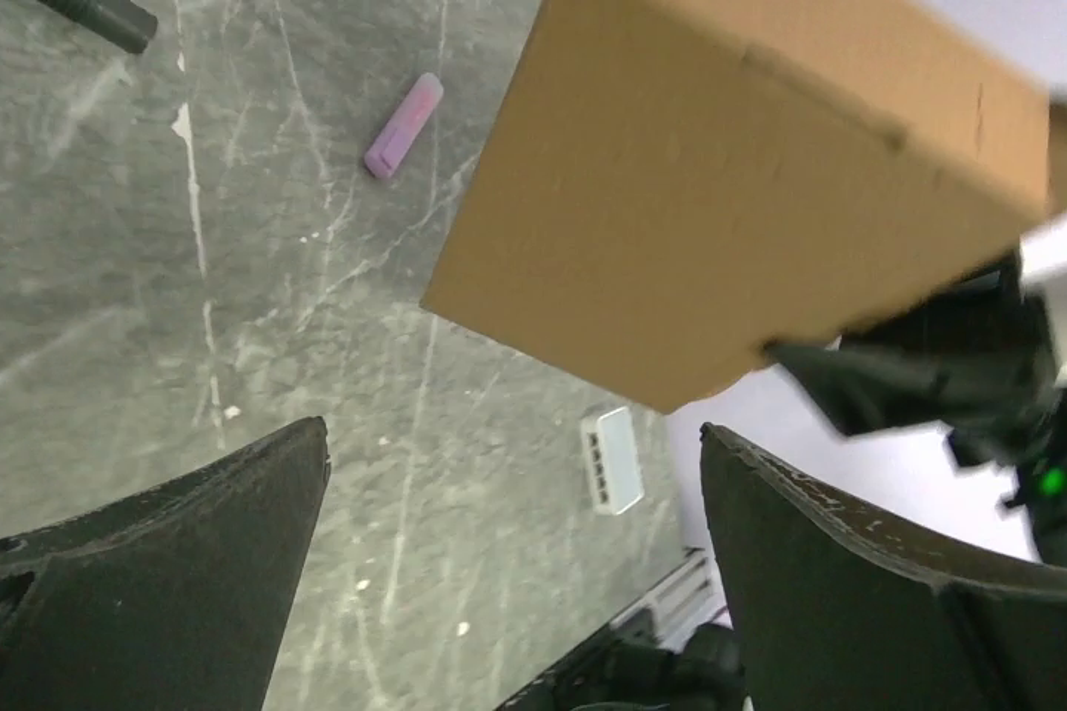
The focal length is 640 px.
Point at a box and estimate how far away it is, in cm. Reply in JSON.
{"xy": [763, 162], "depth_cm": 22.3}
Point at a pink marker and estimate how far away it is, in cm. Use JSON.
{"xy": [411, 117], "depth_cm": 49.7}
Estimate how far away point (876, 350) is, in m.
0.319
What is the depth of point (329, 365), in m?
0.418
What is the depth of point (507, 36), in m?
0.646
